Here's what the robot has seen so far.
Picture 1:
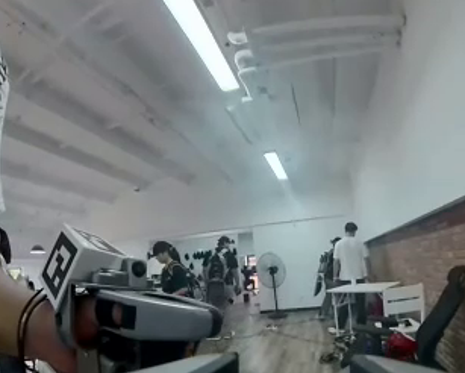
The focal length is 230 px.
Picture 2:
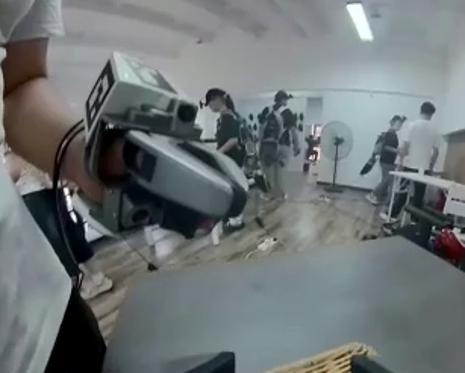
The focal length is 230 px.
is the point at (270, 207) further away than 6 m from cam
no
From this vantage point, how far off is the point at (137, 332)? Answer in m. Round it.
0.3
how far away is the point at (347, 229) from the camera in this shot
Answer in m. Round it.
2.4
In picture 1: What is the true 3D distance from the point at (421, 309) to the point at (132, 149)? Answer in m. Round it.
4.3
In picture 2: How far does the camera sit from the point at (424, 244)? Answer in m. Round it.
0.9
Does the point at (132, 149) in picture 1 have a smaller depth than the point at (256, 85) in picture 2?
yes
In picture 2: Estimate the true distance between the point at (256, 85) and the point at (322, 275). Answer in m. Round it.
4.9
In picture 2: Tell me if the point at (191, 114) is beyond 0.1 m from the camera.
yes
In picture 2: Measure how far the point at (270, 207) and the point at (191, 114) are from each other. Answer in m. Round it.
3.3
